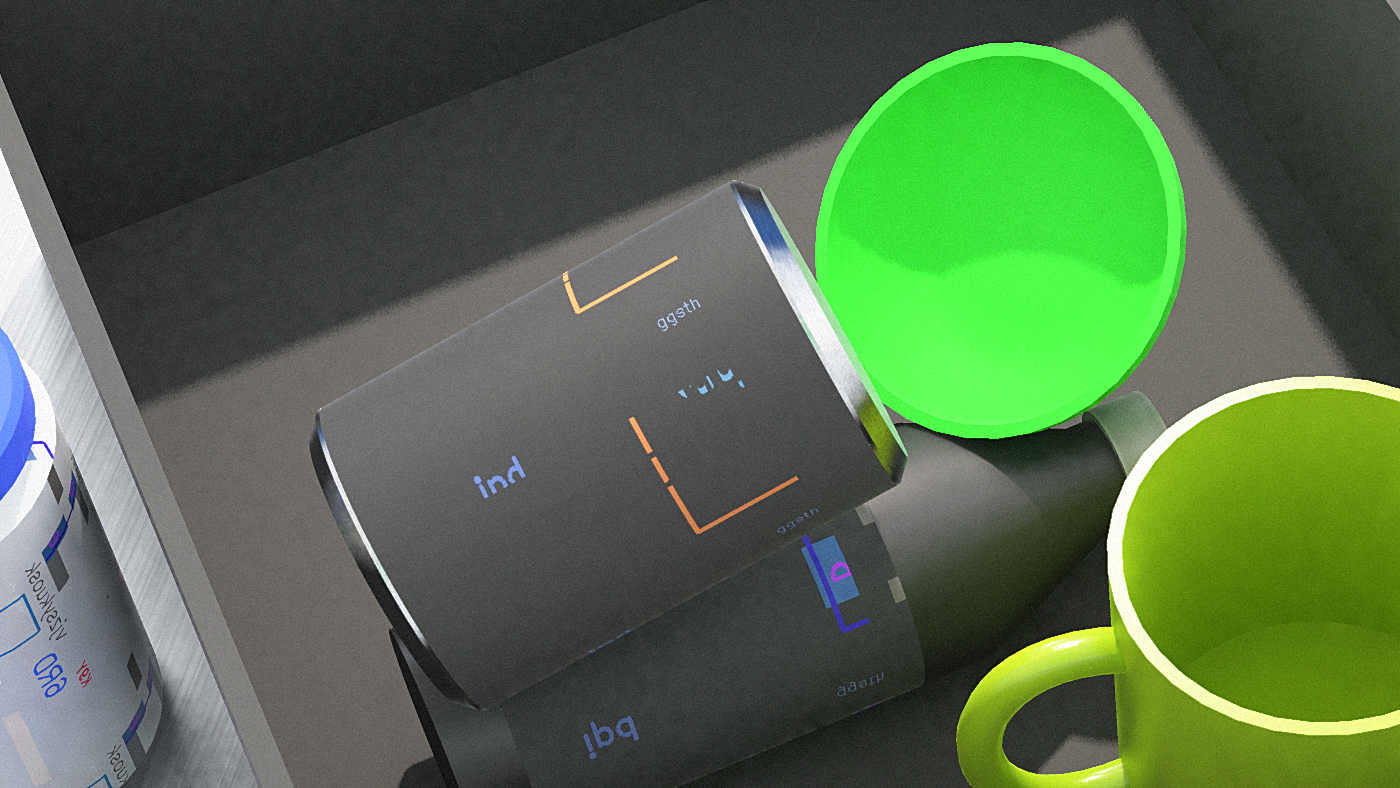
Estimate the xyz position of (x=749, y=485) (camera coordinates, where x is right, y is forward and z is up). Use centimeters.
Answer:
(1.0, 87.7, -1.9)

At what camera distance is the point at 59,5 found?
3.356 ft

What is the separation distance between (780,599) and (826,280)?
0.271 ft

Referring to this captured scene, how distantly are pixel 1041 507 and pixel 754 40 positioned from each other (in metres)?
0.198

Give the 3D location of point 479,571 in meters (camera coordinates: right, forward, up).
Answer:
(-0.046, 0.875, -0.037)

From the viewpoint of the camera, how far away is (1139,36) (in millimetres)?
1092

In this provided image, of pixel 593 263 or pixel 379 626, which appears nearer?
pixel 593 263

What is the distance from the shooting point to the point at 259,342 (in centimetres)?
106.7

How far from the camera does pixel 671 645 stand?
93.8 cm

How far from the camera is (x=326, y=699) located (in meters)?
1.004

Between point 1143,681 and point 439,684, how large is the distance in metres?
0.147

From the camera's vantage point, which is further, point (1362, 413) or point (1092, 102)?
point (1092, 102)

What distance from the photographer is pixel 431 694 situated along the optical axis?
0.934 meters

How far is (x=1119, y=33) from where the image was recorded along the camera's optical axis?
109.3cm

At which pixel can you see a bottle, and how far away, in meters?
[813,618], 0.942 meters

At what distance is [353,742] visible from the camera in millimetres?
996

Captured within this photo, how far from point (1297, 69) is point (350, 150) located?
0.248 m
